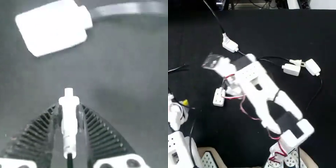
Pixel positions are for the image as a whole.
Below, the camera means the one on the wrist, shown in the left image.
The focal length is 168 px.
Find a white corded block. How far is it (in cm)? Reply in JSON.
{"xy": [52, 32], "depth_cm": 14.1}
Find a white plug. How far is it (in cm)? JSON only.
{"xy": [68, 124], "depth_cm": 12.1}
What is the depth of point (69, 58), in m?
0.167
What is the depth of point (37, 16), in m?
0.139
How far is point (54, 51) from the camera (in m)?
0.157
